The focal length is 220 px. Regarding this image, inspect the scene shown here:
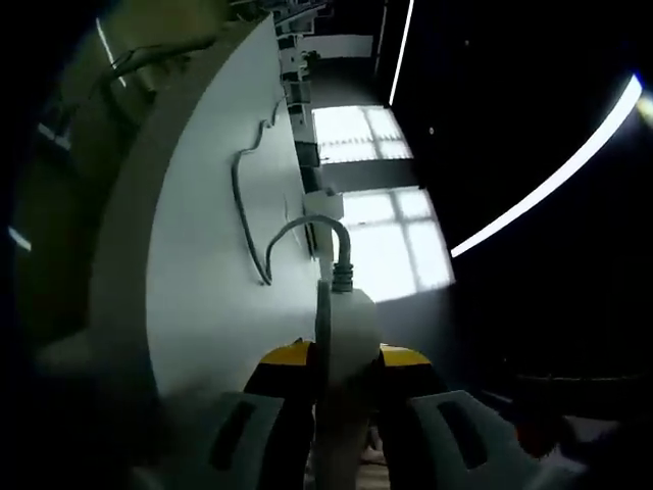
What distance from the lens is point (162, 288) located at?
0.071m

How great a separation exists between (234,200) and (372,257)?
2.671 metres

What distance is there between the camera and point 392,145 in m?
3.575

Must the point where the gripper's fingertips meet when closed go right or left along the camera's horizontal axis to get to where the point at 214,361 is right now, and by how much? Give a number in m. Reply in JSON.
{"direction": "left", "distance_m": 0.076}

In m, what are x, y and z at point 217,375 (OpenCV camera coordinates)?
(-0.077, 0.081, 0.100)

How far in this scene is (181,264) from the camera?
0.296 feet

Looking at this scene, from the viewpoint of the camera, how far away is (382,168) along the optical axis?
10.825 ft

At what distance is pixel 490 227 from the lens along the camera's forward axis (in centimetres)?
182.0

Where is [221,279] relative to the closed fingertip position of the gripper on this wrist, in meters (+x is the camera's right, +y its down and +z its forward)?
(-0.086, -0.025, 0.016)

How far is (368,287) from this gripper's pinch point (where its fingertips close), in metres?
2.596

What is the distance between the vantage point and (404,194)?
10.438ft

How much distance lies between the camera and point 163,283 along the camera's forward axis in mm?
73

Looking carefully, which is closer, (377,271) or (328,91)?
(377,271)

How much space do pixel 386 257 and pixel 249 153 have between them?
2.676 metres

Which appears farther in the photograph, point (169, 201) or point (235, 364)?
point (235, 364)

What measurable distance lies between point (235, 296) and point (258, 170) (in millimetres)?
200

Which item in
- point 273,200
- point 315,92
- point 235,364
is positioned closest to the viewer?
point 235,364

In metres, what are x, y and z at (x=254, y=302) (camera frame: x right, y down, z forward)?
(-0.091, 0.061, 0.208)

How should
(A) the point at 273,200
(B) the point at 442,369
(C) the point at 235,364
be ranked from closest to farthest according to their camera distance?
(C) the point at 235,364, (A) the point at 273,200, (B) the point at 442,369

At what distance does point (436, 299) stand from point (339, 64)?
19.391 feet

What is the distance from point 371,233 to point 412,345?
1600 mm

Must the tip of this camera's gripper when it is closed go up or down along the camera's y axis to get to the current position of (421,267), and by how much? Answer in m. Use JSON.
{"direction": "down", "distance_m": 0.257}

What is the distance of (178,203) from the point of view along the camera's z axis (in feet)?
0.297

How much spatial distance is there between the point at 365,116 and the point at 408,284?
3408 mm

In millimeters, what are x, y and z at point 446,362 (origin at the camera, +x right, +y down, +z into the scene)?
(1416, 1581, 2313)

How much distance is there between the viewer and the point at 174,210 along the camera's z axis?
0.088 metres

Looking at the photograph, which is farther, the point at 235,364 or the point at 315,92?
the point at 315,92
